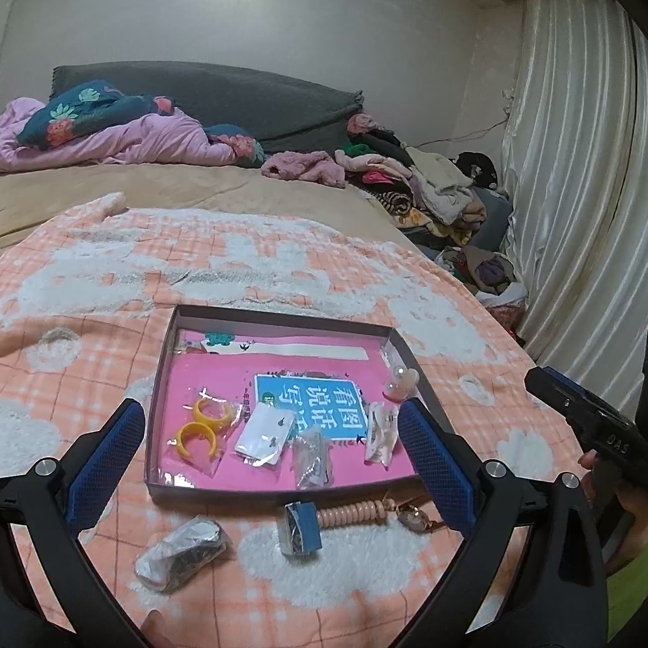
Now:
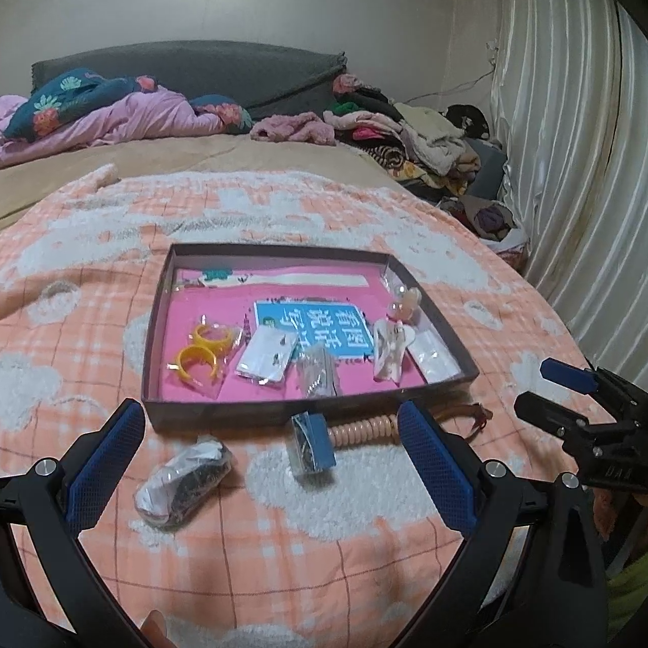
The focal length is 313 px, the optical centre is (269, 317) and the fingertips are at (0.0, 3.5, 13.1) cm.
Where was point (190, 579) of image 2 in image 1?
[183, 635]
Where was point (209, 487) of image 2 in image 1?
[205, 562]
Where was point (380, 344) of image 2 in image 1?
[374, 427]
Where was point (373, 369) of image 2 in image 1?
[364, 452]
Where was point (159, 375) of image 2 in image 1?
[159, 447]
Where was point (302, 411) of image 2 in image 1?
[295, 500]
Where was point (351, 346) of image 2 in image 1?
[345, 427]
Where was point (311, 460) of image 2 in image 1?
[300, 544]
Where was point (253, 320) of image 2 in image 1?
[253, 396]
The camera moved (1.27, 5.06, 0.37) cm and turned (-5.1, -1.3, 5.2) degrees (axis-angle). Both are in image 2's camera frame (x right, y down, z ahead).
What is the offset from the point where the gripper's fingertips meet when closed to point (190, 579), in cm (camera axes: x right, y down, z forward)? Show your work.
Match in image 1: (183, 635)
Lens distortion: too large to triangulate
Depth ≈ 14.4 cm
Right of the camera ≈ -5.1 cm
Down from the camera ≈ 17.0 cm
Offset = (right, down, depth) - fingertips = (-5.1, 17.0, 14.4) - (0.0, 3.5, 13.1) = (-5.1, 13.5, 1.3) cm
Between the fingers? no
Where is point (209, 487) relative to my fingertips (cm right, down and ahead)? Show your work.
Match in image 1: (205, 562)
Lens distortion: too large to triangulate
Depth ≈ 18.4 cm
Right of the camera ≈ -4.0 cm
Down from the camera ≈ 11.3 cm
Offset = (right, down, depth) - fingertips = (-4.0, 11.3, 18.4) - (0.0, 3.5, 13.1) = (-4.0, 7.8, 5.3) cm
Between the fingers? no
